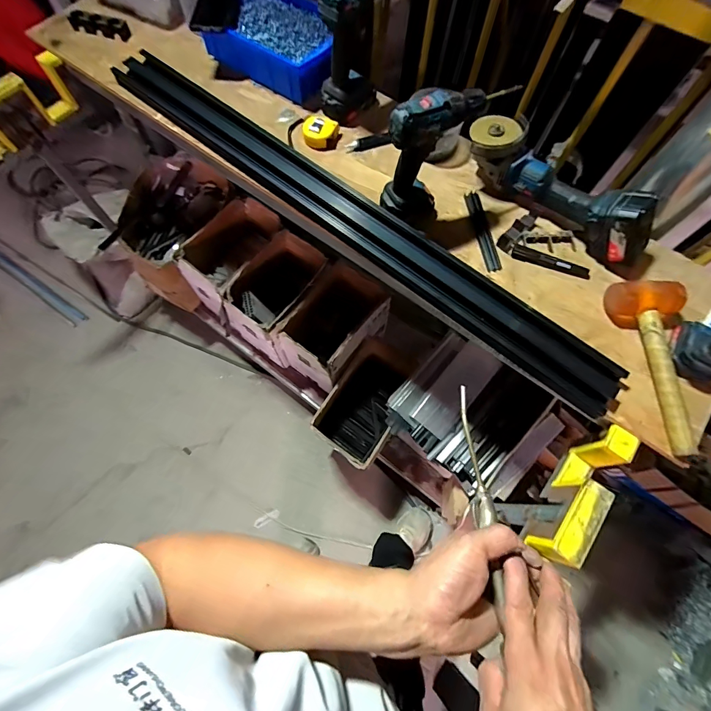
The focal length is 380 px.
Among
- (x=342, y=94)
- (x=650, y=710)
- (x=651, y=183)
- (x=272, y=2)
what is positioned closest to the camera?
(x=651, y=183)

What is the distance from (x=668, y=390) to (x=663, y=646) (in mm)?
1262

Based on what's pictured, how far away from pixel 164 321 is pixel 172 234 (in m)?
0.472

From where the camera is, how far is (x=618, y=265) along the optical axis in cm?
69.6

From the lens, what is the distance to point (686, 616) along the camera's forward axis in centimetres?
127.3

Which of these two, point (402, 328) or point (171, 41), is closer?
point (171, 41)

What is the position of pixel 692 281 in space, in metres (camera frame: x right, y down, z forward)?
(0.628, -0.138, 0.698)

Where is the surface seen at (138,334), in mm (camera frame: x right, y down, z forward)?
(-905, -88, 1567)

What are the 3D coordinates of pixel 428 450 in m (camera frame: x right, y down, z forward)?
(0.192, 0.250, 0.995)

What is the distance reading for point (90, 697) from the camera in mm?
203

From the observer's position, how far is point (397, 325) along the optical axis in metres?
1.276

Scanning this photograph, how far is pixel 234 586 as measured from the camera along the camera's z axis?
1.036 feet

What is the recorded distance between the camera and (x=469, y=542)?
331mm

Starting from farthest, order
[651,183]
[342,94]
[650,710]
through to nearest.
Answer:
1. [650,710]
2. [342,94]
3. [651,183]

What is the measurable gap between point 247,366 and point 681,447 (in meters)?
1.407

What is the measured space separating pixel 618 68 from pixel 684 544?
1.530 m

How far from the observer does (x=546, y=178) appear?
685 millimetres

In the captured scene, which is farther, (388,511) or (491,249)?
(388,511)

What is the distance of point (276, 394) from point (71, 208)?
3.582ft

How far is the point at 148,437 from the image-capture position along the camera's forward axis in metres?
1.443

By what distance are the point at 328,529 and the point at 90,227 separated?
5.019ft

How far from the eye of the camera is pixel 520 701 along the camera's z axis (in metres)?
0.279

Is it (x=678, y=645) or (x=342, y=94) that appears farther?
(x=678, y=645)
